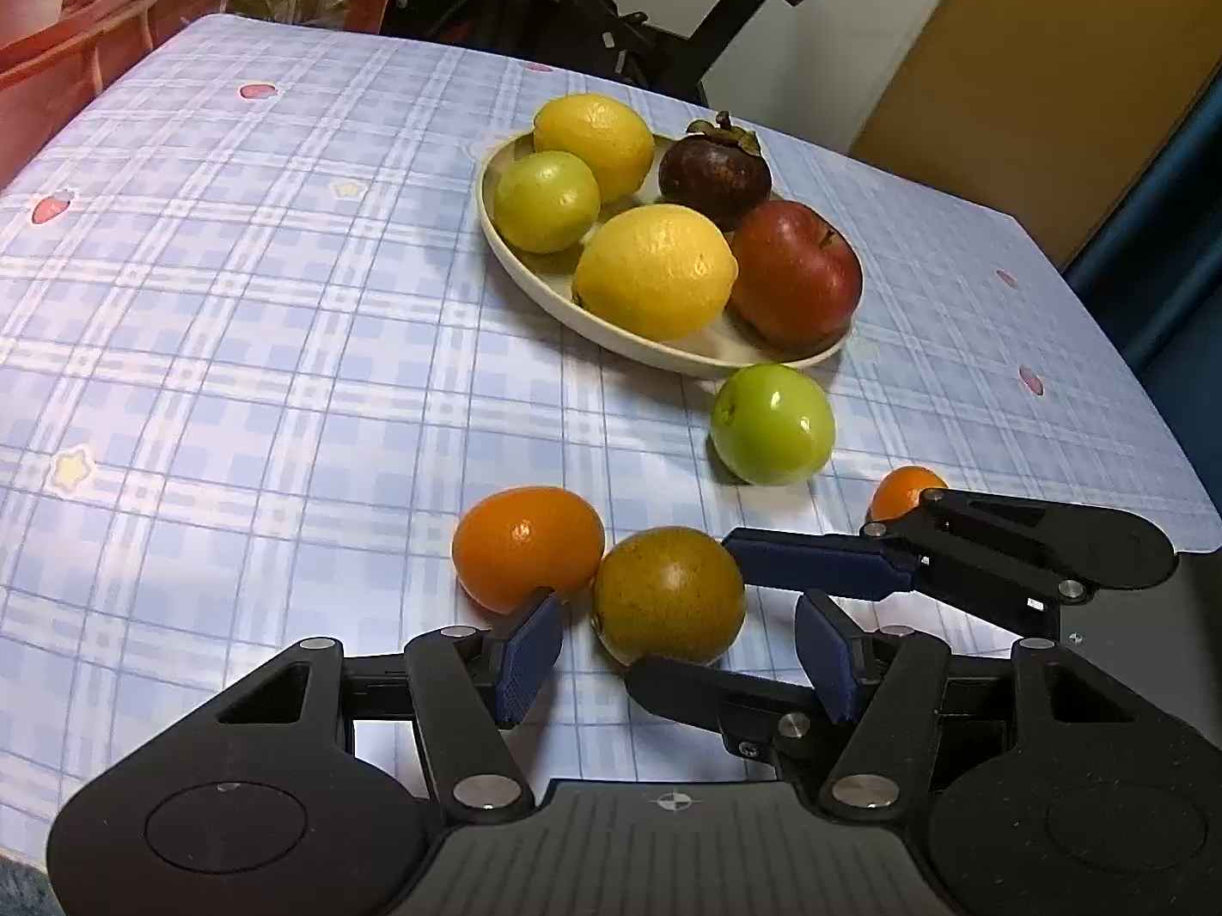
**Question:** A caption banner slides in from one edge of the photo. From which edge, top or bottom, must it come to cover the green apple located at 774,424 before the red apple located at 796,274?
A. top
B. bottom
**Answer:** B

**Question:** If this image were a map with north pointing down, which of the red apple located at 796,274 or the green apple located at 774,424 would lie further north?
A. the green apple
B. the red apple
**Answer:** A

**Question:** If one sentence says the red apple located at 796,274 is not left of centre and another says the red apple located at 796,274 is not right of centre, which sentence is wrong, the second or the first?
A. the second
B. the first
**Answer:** A

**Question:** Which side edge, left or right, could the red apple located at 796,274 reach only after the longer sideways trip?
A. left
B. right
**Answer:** A

